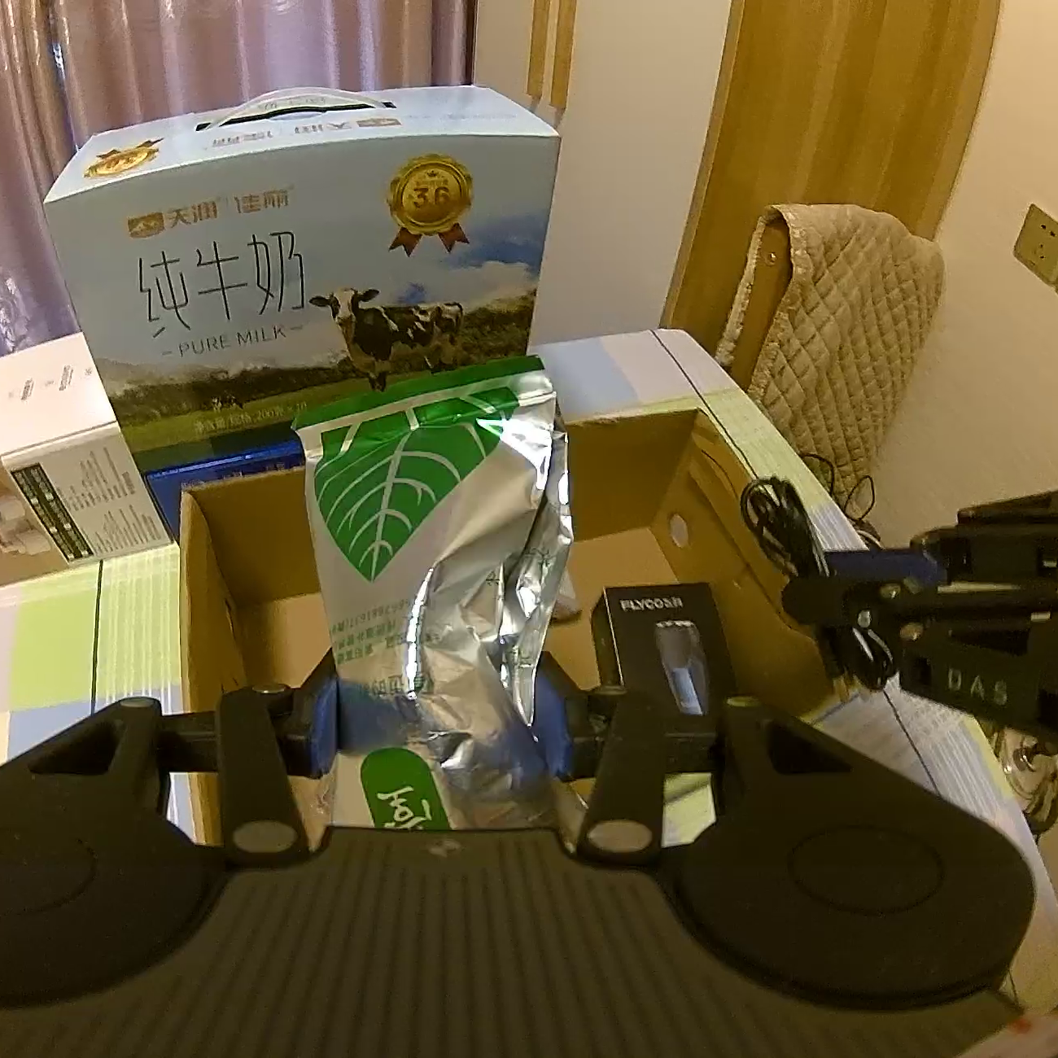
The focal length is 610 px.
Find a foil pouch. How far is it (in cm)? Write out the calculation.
Position in the image: (439, 479)
Edges: (326, 612), (557, 589)
Apparent size = √((557 − 326)² + (612 − 589)²) = 232 px
True size ≈ 5.3 cm
Depth = focal length × true size / apparent size = 610 × 5.3 / 232 = 13.9 cm
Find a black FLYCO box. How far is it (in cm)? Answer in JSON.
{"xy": [661, 640], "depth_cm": 35.6}
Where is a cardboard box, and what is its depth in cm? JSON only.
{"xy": [28, 479], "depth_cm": 33.9}
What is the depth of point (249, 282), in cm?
29.3
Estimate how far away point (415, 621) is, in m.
0.12
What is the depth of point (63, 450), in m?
0.34
